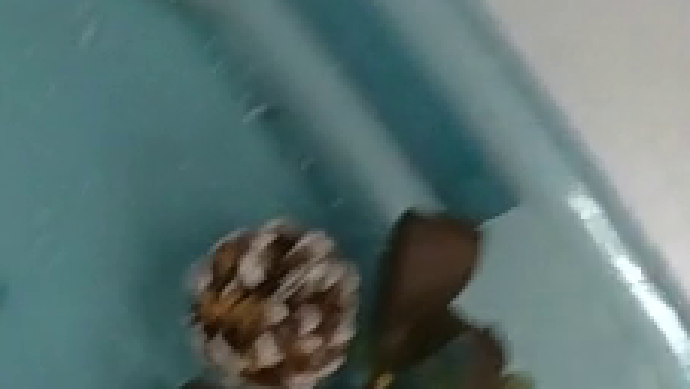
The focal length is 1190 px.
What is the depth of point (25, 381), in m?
0.318
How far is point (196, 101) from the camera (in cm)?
32.6
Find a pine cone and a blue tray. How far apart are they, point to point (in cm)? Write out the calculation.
Pine cone: at (275, 293), depth ≈ 31.0 cm
Blue tray: at (153, 25), depth ≈ 32.3 cm
Gap in the image plane ≈ 8.1 cm
Depth gap = 32.3 − 31.0 = 1.3 cm
Straight-line distance = √(gap in the image plane² + depth gap²) = √(8.1² + 1.3²) = 8.2 cm
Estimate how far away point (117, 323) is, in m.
0.323
